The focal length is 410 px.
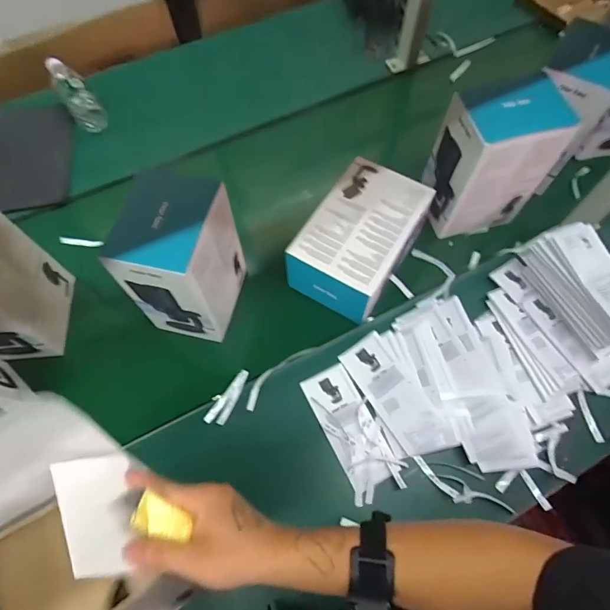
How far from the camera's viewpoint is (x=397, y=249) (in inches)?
25.71

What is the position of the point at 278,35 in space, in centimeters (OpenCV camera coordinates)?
(-6.9, -71.3, 108.4)

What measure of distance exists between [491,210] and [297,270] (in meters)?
0.36

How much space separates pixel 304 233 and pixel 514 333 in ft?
1.24

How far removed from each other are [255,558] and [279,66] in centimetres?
113.4

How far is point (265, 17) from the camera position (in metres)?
1.09

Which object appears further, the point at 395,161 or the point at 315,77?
the point at 395,161

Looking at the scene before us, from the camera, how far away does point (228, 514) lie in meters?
0.35

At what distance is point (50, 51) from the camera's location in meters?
0.93

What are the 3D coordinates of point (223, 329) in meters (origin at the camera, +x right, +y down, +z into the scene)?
(-0.137, 0.041, 0.688)

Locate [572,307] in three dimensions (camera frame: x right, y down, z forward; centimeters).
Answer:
(42.7, 0.3, 65.4)

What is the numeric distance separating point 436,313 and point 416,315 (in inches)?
1.35

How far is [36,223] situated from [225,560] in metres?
0.72

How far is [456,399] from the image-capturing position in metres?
0.60

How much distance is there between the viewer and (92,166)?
0.86 metres

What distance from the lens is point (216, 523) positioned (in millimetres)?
342

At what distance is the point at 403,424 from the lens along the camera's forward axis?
0.61 metres

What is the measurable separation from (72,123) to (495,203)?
865 millimetres

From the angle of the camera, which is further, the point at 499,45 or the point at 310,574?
the point at 499,45

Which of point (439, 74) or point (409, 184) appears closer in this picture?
point (409, 184)

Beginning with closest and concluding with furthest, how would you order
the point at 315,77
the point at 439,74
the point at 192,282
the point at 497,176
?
the point at 192,282 < the point at 497,176 < the point at 439,74 < the point at 315,77

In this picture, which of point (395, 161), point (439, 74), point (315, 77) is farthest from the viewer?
point (395, 161)

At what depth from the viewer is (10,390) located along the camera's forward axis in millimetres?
599
